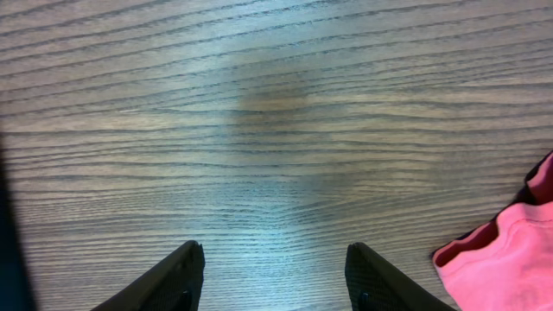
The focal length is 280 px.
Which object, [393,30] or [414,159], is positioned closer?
[393,30]

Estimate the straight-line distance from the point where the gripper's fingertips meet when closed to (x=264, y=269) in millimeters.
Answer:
127

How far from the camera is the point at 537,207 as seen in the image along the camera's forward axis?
0.188 m

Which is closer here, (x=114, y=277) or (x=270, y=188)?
(x=270, y=188)

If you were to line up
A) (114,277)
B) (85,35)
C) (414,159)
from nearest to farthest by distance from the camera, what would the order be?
(85,35) < (414,159) < (114,277)

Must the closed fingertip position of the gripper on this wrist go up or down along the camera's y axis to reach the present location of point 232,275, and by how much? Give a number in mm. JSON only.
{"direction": "down", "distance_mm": 57}

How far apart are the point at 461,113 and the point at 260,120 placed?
0.421 feet

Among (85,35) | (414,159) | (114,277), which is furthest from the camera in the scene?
(114,277)

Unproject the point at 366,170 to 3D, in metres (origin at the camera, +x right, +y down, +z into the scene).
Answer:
(0.062, 0.011, 0.188)

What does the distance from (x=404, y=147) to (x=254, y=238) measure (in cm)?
12.1

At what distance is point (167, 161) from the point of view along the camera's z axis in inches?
7.28

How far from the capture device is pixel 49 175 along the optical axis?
187mm

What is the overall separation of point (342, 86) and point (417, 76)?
0.046 metres

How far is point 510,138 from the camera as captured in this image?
18.2 cm

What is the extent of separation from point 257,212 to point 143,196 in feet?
0.258

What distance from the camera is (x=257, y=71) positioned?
0.169m

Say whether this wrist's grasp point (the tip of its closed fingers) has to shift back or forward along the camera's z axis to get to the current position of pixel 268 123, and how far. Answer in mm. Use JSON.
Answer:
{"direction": "forward", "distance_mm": 83}

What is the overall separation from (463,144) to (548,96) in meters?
0.056

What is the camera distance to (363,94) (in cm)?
17.3

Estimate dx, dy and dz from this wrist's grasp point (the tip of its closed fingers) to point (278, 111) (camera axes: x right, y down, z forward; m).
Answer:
(0.003, -0.061, 0.081)

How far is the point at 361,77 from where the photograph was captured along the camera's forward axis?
0.558 ft

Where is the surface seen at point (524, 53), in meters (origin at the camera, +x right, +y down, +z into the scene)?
(0.151, -0.061, 0.167)

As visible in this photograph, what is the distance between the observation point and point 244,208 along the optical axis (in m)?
0.196

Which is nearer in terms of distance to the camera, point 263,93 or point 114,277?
point 263,93

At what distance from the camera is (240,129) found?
179 mm

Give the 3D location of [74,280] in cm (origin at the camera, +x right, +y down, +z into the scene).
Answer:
(-15.2, 9.6, 21.2)

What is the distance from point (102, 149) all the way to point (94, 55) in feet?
0.192
